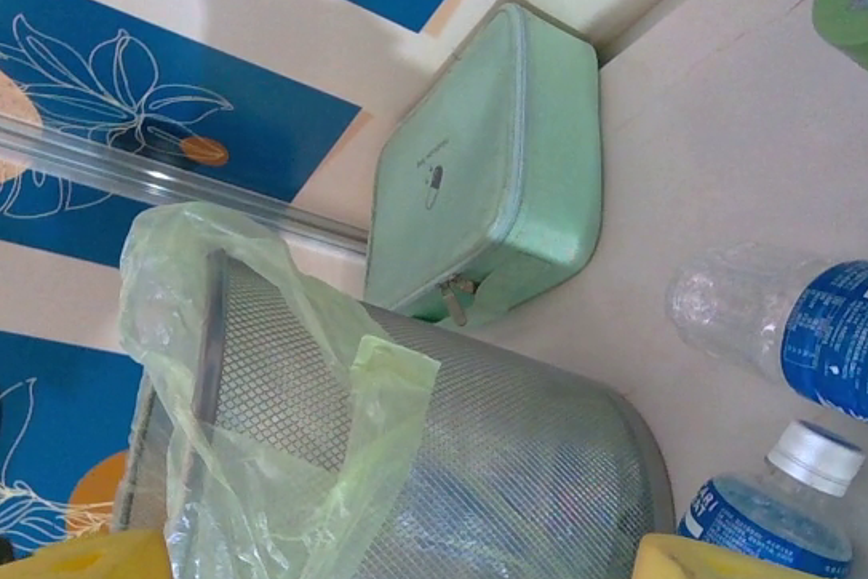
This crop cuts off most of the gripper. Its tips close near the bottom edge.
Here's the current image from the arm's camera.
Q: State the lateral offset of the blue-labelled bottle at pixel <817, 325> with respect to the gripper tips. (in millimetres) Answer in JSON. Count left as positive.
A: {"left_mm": -169}
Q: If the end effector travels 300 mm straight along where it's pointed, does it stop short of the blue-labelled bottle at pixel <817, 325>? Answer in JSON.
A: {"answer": false}
